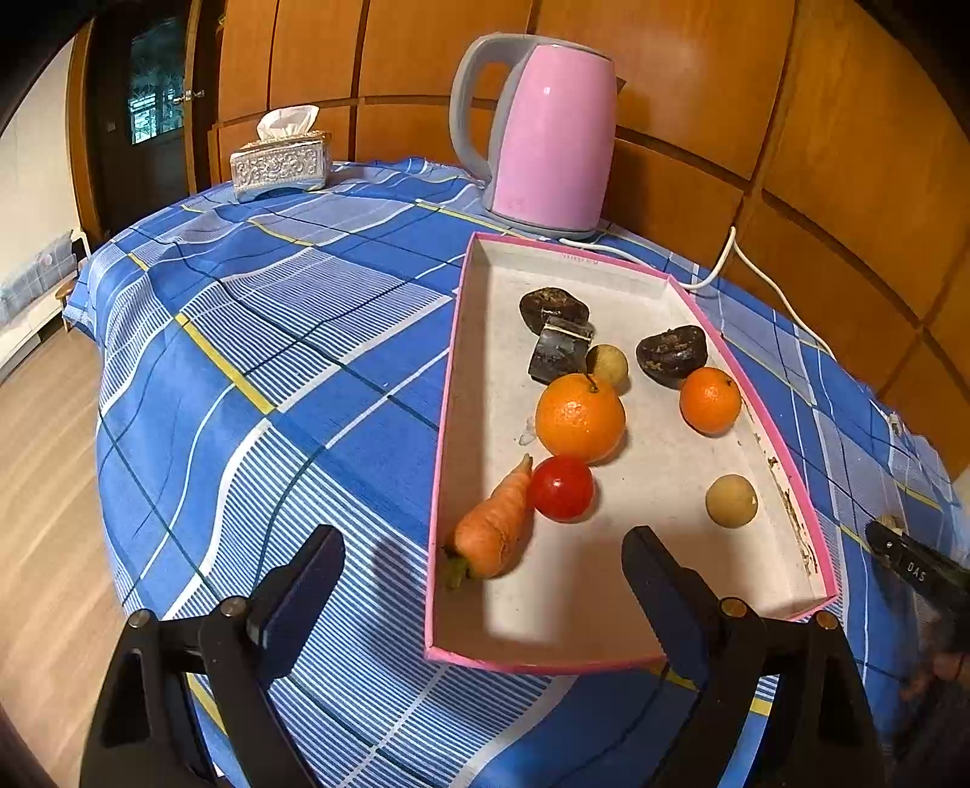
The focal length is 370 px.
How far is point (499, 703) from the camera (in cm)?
11.3
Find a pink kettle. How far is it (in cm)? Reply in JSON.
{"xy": [544, 173], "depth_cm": 32.7}
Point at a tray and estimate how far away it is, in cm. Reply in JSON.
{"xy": [564, 611], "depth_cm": 12.4}
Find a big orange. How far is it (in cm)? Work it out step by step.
Position in the image: (581, 417)
Edges: (537, 407), (625, 427)
Span in the image = √((625 - 537)² + (427 - 407)²) = 90 px
Real span ≈ 4.0 cm
Distance = focal length × real span / span in the image = 370 × 4.0 / 90 = 16.4 cm
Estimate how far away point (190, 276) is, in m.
0.257
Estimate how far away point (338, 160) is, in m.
0.648
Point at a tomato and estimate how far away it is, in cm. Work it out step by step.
Position in the image: (561, 488)
Edges: (554, 519), (569, 456)
Span in the image = √((569 - 554)² + (519 - 456)²) = 65 px
Real span ≈ 2.5 cm
Distance = focal length × real span / span in the image = 370 × 2.5 / 65 = 14.2 cm
